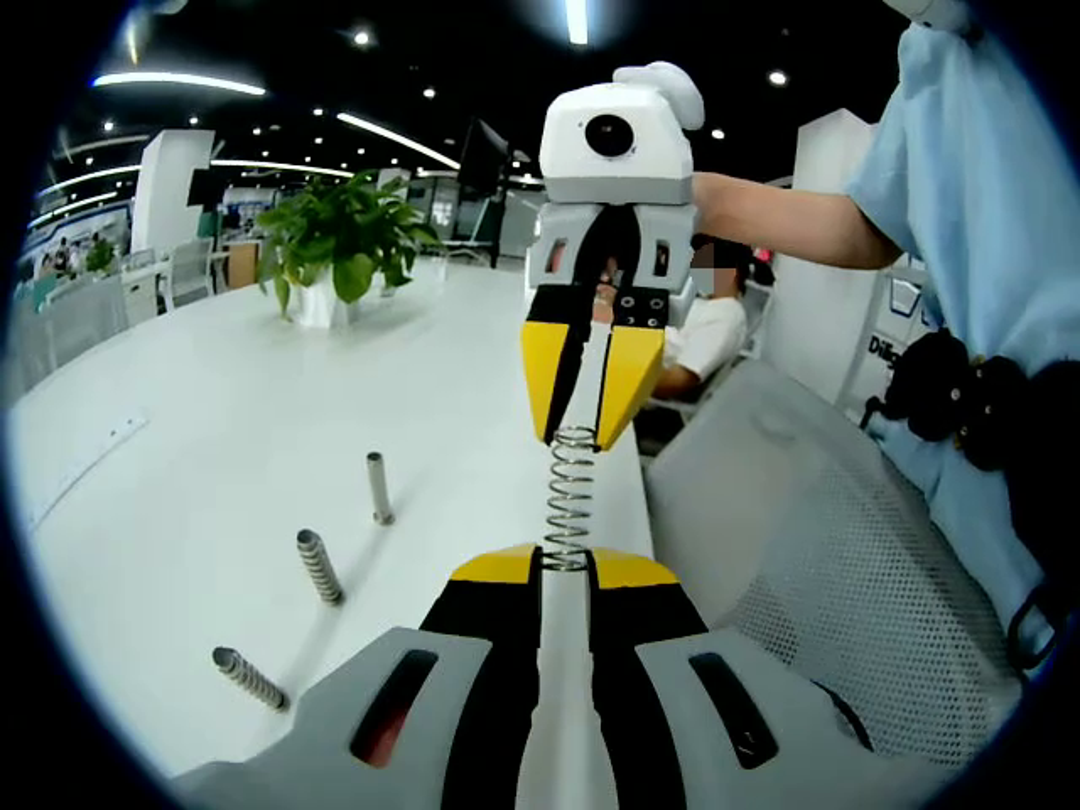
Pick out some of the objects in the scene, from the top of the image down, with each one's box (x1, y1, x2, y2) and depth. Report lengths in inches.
black monitor: [457, 118, 511, 196]; 62.3 in
green potted plant: [258, 172, 439, 327]; 17.9 in
metal rod: [366, 452, 395, 526]; 8.9 in

